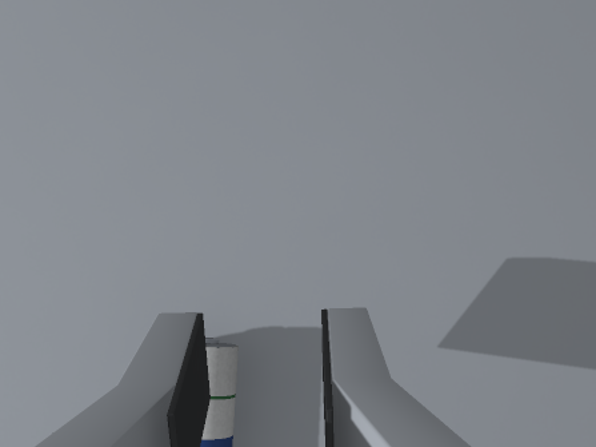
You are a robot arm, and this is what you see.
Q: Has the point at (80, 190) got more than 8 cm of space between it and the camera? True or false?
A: True.
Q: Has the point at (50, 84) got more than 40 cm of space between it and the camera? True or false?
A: False.
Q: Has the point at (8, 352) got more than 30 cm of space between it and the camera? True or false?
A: False.
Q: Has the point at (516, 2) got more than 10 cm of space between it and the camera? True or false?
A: True.
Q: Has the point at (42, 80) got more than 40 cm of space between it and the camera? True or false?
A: False.
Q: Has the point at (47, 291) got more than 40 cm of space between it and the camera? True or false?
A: False.
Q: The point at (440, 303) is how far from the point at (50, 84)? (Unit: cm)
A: 11.4 cm.
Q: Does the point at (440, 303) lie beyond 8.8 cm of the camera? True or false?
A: True.
